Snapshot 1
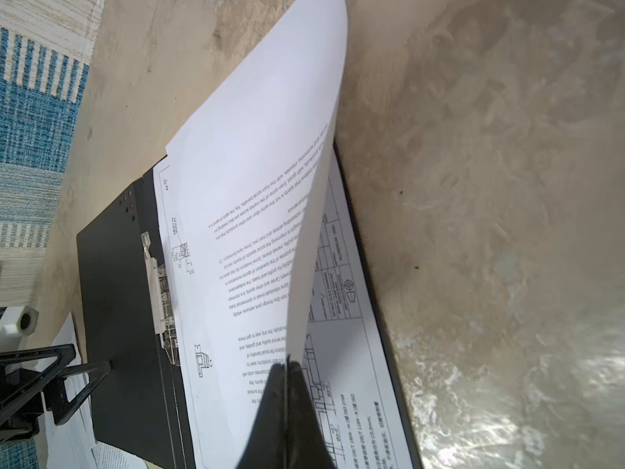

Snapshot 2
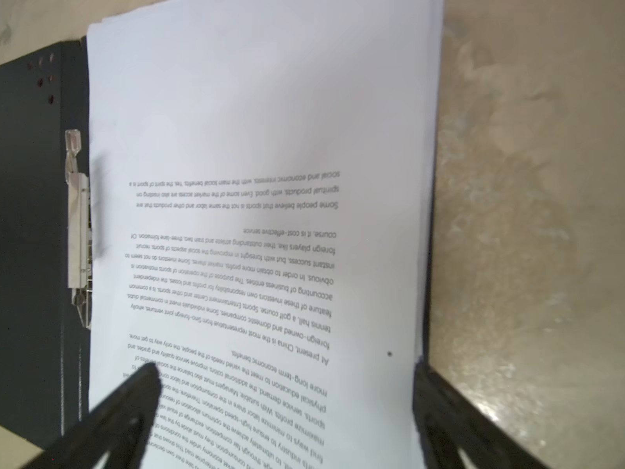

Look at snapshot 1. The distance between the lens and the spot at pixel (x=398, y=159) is 155mm.
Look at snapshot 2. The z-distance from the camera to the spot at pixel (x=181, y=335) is 160mm.
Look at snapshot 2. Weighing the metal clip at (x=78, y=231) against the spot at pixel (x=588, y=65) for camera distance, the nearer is the spot at pixel (x=588, y=65).
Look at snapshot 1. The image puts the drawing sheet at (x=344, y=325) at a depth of 171mm.
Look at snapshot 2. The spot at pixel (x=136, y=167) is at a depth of 169mm.
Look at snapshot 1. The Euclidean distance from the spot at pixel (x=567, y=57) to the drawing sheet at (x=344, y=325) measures 158mm.
